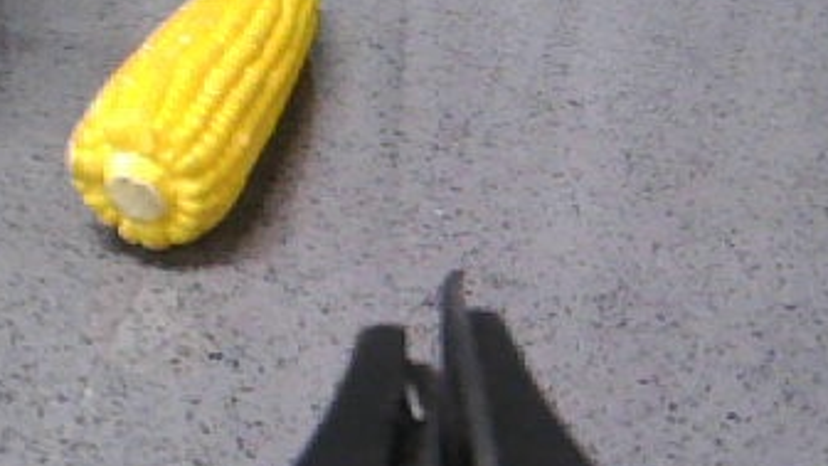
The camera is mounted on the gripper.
To get the corn closer to the gripper, should someone slide it right or left in the camera image? right
Is the corn lost if only the right half of the frame is kept? yes
